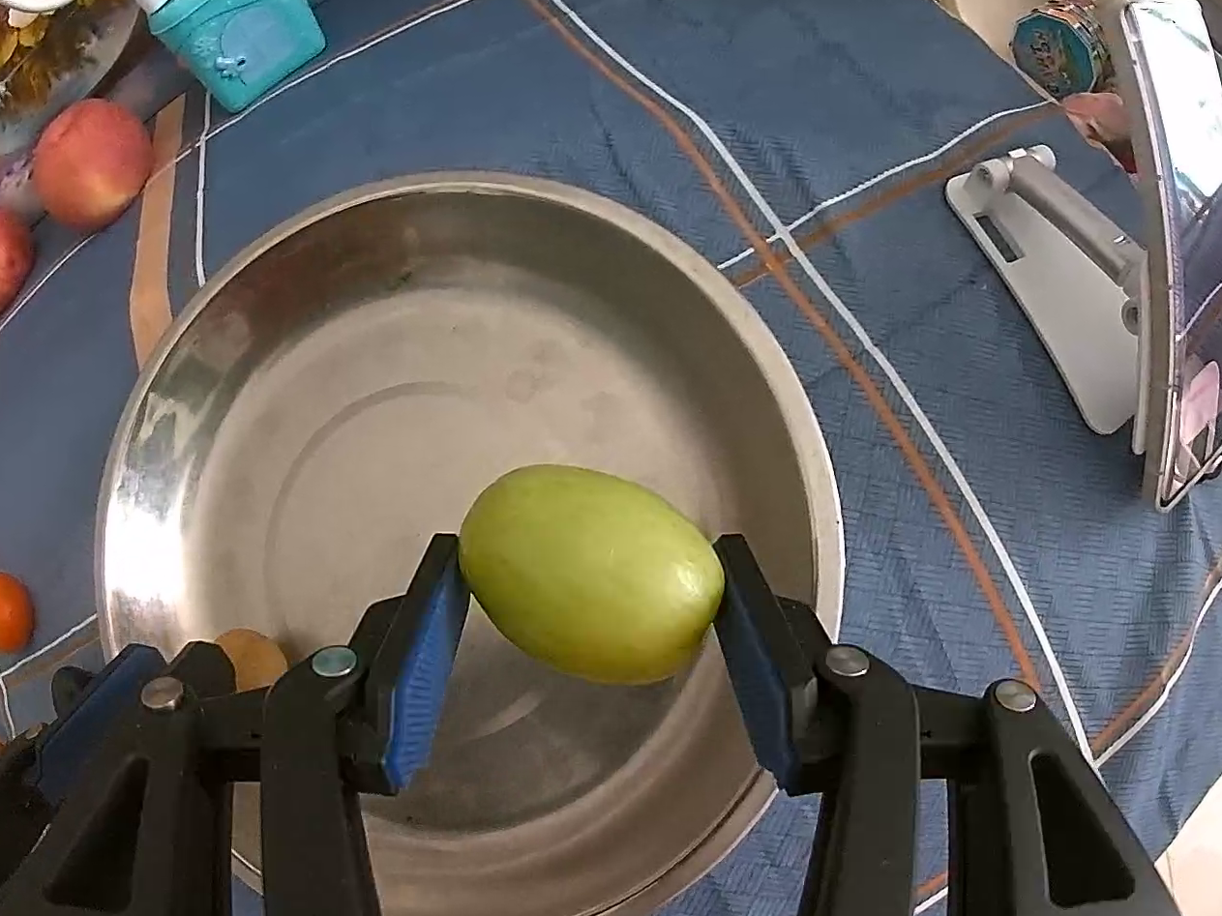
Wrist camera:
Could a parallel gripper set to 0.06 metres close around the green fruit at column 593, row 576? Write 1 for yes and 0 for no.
1

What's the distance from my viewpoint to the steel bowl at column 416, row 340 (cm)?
19.3 centimetres or so.

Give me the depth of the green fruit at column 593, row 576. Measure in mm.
93 millimetres or so.

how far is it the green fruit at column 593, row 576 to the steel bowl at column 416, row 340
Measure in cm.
I'd say 12.5 centimetres.

